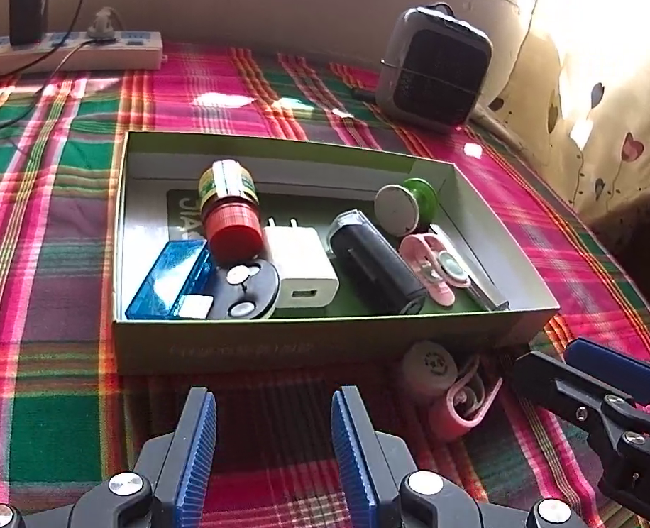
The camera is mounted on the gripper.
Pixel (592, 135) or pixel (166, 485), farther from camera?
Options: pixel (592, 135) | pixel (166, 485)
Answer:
pixel (592, 135)
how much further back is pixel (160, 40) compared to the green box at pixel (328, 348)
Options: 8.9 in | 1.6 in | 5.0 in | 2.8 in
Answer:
8.9 in
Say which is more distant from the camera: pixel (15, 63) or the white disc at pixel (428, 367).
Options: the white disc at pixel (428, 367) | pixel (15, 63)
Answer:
pixel (15, 63)
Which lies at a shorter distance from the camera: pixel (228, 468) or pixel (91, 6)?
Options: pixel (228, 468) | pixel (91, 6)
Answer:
pixel (228, 468)
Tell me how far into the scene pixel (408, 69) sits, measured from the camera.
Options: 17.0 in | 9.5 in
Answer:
17.0 in
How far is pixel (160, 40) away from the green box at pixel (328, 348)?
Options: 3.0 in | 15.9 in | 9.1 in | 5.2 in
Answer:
15.9 in
